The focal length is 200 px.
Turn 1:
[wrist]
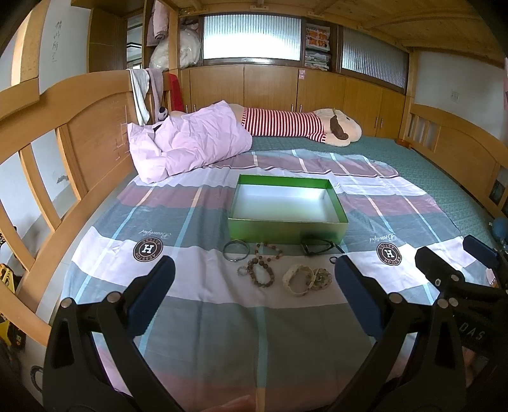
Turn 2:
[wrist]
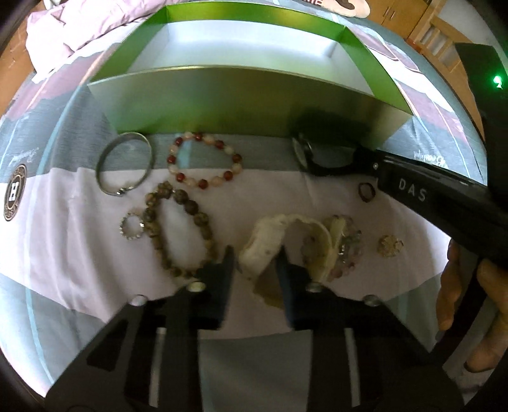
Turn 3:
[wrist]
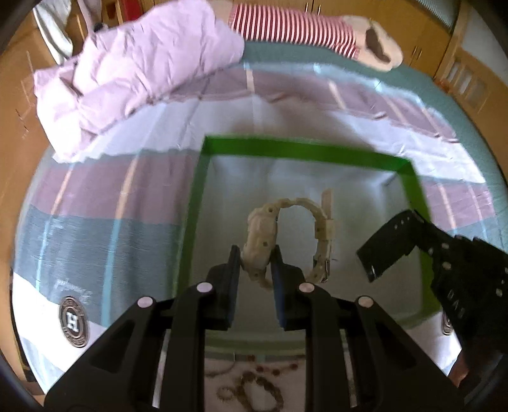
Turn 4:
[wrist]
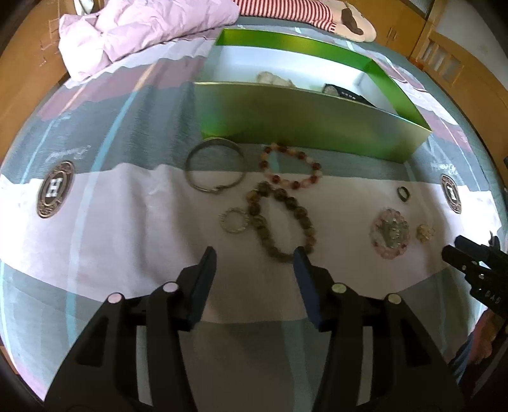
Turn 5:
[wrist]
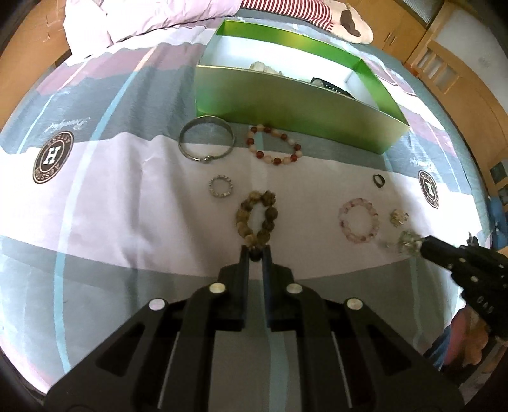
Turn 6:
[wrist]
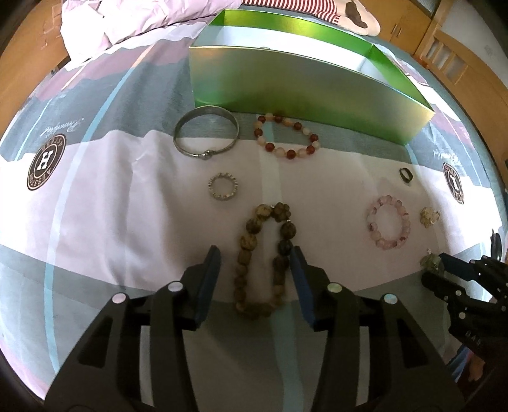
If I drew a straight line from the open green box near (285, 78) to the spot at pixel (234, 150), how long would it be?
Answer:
3.1 inches
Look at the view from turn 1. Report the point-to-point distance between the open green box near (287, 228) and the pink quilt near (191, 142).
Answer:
21.4 inches
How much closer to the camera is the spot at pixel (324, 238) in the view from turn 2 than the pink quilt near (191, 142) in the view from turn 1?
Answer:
24.0 inches
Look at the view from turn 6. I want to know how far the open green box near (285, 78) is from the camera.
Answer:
5.7 inches
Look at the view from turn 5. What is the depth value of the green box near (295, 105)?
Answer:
7.4 inches
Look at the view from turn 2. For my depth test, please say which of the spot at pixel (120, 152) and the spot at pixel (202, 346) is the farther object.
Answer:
the spot at pixel (120, 152)
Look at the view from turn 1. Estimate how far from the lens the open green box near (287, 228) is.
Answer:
16.8 inches
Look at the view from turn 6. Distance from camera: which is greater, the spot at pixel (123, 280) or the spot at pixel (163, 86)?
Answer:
the spot at pixel (163, 86)
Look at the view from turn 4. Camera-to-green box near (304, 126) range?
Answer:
7.0 inches
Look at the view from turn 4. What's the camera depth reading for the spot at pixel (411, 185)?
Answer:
8.1 inches
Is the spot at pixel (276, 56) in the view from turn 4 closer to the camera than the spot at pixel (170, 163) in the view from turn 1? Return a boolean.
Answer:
true
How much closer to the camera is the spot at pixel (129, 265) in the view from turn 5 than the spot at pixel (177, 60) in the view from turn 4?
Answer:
6.2 inches
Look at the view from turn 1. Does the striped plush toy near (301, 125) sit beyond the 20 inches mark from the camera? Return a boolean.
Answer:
true
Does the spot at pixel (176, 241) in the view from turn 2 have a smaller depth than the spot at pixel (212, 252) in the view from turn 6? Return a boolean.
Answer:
false
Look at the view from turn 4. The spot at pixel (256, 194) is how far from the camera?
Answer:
6.7 inches
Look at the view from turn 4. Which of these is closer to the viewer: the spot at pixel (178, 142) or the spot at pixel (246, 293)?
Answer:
the spot at pixel (246, 293)
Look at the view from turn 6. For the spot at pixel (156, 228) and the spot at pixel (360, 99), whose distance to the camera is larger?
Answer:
the spot at pixel (360, 99)
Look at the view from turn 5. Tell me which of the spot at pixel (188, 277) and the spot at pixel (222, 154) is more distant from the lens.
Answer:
the spot at pixel (222, 154)
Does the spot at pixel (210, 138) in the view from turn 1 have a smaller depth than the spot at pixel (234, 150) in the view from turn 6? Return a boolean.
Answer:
false
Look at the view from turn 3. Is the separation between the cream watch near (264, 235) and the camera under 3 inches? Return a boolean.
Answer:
false
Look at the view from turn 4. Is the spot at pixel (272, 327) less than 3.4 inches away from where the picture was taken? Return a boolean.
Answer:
false
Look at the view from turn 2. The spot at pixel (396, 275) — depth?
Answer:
5.8 inches
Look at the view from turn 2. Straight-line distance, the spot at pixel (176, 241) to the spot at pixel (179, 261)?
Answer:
0.6 inches
